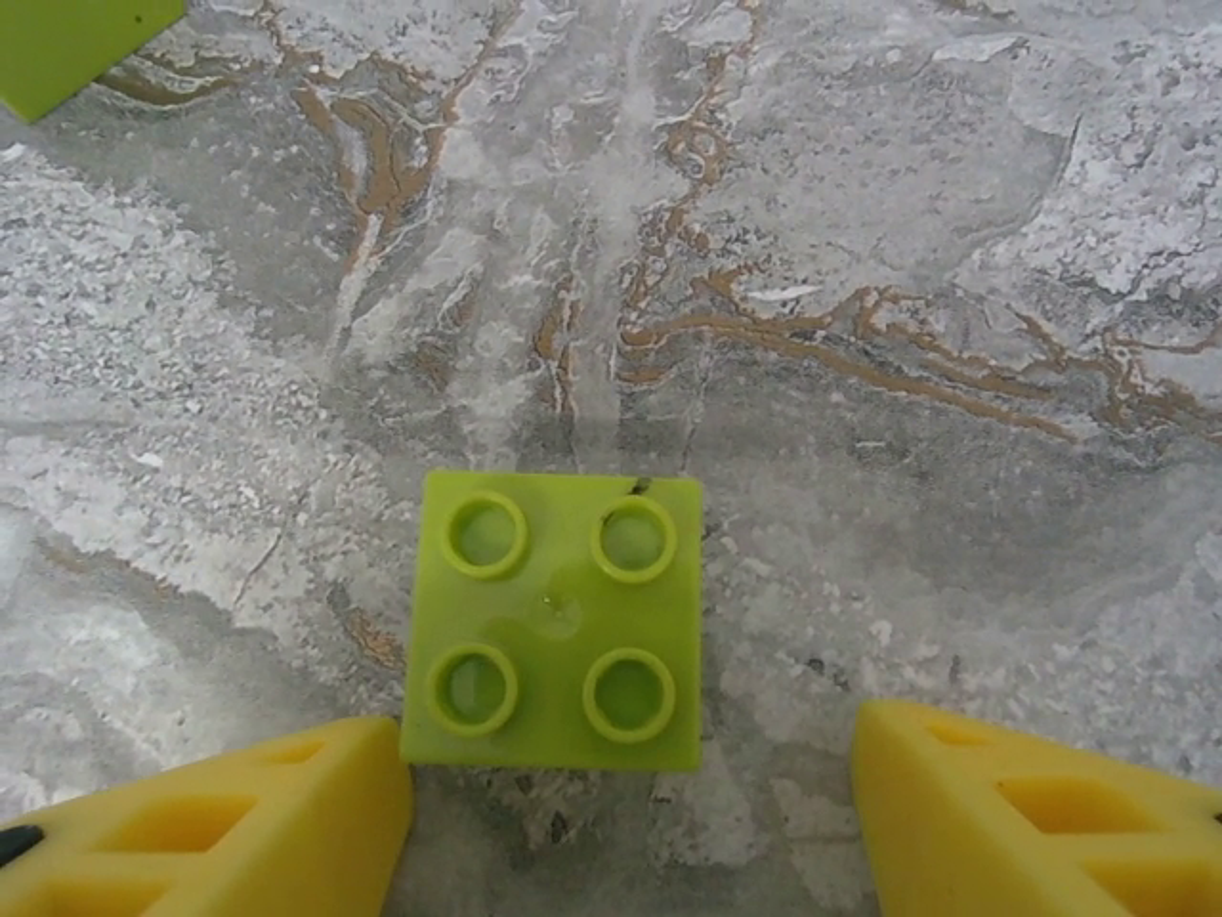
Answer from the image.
The lime-green brick at (554, 650) — how wide is it in reality, in millimeters?
31

I'd like the distance from the camera to the lime-green brick at (554, 650). (in millimeters)
79

